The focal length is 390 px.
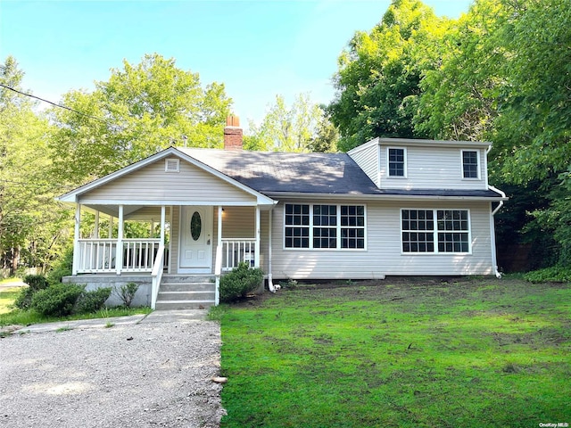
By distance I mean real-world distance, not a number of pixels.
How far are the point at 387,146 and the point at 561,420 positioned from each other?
1105cm

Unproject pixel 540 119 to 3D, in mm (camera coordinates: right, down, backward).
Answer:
(3616, -1349, -5555)

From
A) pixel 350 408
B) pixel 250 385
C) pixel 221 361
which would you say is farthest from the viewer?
pixel 221 361

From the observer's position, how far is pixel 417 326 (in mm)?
6598

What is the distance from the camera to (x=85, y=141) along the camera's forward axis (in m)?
24.4

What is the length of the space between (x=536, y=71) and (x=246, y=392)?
22.8 feet

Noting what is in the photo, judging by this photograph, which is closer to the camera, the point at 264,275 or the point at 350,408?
the point at 350,408

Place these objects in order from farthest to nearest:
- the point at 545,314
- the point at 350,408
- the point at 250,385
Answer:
the point at 545,314 > the point at 250,385 > the point at 350,408

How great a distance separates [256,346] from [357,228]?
310 inches

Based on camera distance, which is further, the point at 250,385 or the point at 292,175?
the point at 292,175

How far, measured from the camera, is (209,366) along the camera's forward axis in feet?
15.6

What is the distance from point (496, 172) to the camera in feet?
52.1

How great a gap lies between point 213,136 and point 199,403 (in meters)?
26.6

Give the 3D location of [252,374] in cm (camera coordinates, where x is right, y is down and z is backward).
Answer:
(-36, 176, -427)

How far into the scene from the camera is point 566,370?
418 centimetres

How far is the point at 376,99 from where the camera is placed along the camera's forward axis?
892 inches

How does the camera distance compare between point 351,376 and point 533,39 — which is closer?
point 351,376

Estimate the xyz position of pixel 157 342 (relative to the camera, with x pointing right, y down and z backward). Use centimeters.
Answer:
(-201, 202, -614)

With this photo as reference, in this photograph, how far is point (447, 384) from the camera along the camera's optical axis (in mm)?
3867

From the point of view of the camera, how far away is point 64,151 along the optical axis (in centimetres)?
2438

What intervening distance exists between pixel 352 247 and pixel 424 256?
2435 mm

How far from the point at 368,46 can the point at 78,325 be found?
23.0 meters

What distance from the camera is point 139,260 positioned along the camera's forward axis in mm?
10438
